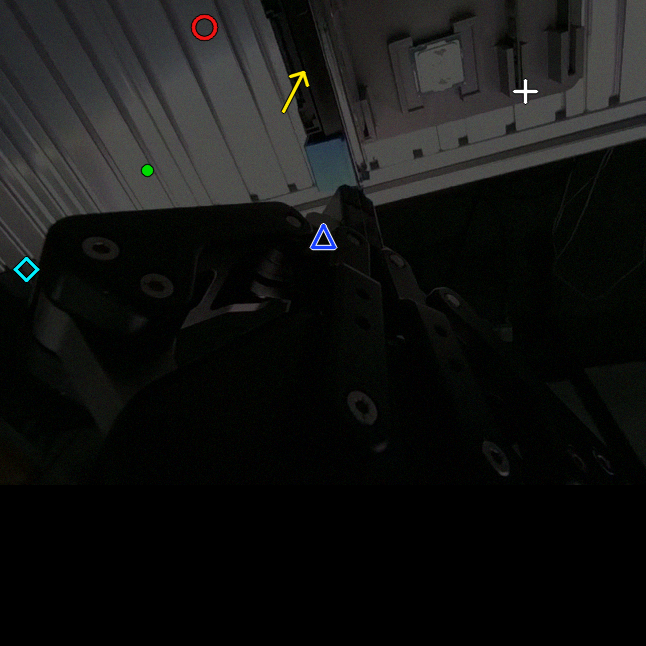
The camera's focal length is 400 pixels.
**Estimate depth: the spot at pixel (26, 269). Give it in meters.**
~0.459 metres.

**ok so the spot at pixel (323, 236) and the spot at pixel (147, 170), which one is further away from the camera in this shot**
The spot at pixel (147, 170).

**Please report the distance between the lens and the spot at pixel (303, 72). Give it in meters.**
~0.180 metres.

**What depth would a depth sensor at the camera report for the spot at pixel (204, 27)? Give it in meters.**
~0.312 metres.

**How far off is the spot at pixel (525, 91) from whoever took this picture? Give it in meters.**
~0.314 metres.

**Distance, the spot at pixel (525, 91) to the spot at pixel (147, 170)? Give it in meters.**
~0.339 metres.

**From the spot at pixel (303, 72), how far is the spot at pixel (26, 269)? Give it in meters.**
~0.449 metres.

